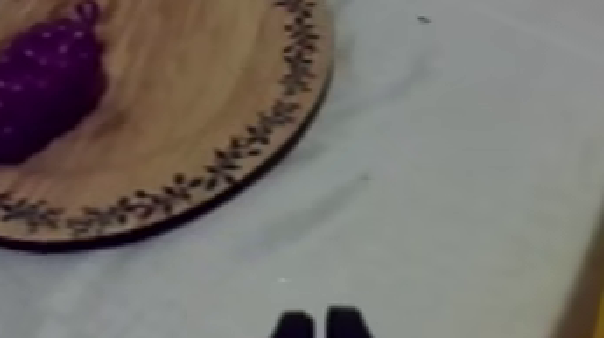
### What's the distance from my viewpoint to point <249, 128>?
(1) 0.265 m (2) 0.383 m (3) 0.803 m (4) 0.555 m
2

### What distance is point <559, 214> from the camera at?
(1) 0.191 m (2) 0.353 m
2

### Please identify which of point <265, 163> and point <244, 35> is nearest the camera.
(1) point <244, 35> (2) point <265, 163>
2

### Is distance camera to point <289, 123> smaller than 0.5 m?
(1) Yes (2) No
1

